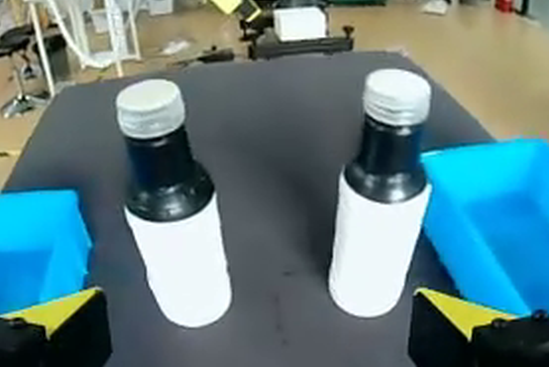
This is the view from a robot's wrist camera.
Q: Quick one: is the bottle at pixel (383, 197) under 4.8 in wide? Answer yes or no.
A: yes
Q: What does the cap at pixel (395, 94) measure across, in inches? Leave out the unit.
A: 1.6
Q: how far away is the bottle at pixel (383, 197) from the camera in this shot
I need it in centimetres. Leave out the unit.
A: 26.0
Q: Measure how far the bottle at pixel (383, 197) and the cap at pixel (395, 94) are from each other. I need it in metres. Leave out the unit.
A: 0.067
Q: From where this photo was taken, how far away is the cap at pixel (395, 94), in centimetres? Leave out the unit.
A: 23.6
